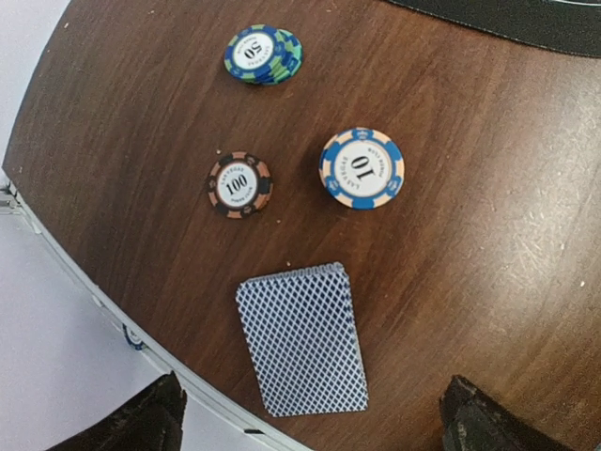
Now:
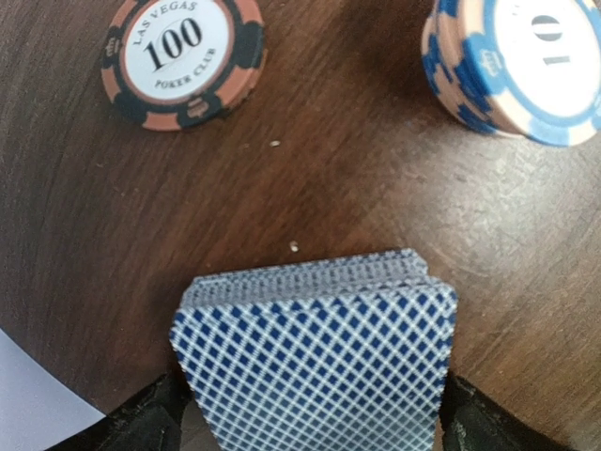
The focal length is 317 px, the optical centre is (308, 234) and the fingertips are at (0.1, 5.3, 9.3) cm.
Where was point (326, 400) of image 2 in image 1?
[298, 324]
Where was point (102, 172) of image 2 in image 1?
[208, 234]
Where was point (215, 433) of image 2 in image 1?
[250, 349]
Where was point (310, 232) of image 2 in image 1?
[294, 257]
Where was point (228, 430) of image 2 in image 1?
[256, 347]
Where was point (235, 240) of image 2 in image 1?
[265, 261]
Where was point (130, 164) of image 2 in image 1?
[221, 231]
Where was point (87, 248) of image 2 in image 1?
[199, 268]
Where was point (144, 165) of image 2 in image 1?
[227, 232]
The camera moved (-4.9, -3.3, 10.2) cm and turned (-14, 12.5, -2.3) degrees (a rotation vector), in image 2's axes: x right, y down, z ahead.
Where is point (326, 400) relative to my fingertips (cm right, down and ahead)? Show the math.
Match in image 1: (298, 324)
Lens distortion: too large to triangulate
Estimated depth ~ 7.0 cm
Right of the camera ~ 0.4 cm
Down from the camera ~ 4.0 cm
From the fingertips = (right, down, depth) - fingertips = (0.4, 4.0, 7.0) - (0.1, 5.3, 9.3) = (0.3, -1.3, -2.3) cm
Would closing now pinch that exact spot? no
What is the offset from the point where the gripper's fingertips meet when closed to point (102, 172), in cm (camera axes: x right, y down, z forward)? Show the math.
Match in image 1: (208, 234)
Lens distortion: too large to triangulate
Estimated depth ~ 7.5 cm
Right of the camera ~ -5.8 cm
Down from the camera ~ -1.7 cm
From the fingertips = (right, down, depth) - fingertips = (-5.8, -1.7, 7.5) - (0.1, 5.3, 9.3) = (-5.9, -7.0, -1.8) cm
Would closing now pinch that exact spot? no
